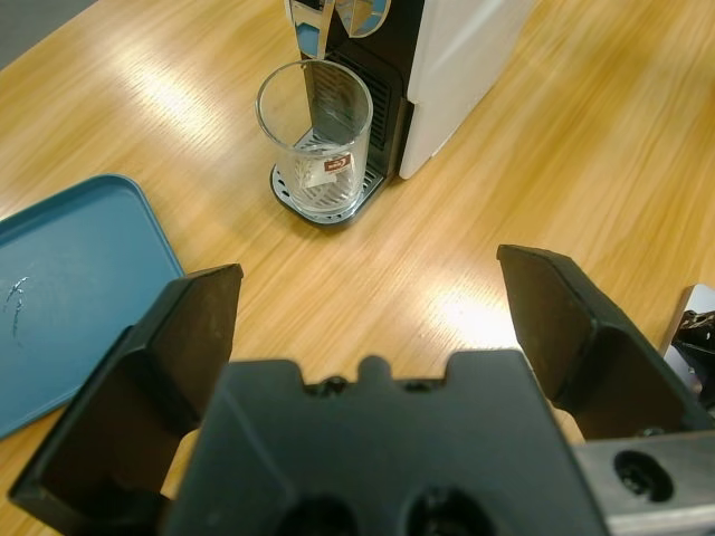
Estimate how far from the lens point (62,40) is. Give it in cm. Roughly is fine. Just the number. 35
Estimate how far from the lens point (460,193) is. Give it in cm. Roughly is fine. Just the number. 32
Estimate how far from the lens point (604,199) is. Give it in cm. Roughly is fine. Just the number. 33
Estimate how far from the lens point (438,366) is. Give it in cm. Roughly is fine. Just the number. 27
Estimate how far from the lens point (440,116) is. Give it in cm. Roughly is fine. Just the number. 27
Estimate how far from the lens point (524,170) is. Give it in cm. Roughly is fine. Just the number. 33
